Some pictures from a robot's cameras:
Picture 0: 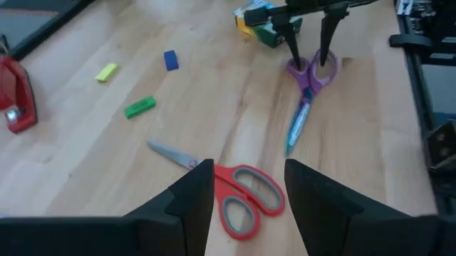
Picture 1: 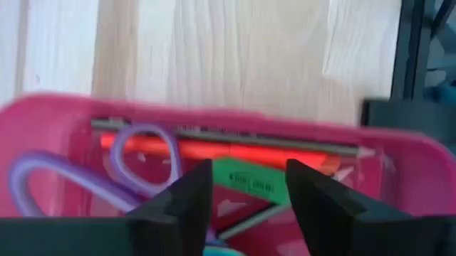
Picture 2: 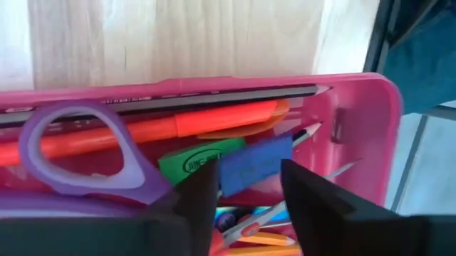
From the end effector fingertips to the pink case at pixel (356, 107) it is 0.084 m.
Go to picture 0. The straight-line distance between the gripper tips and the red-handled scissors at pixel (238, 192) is 0.159 m.
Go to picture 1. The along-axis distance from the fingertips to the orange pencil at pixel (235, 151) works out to 0.028 m.
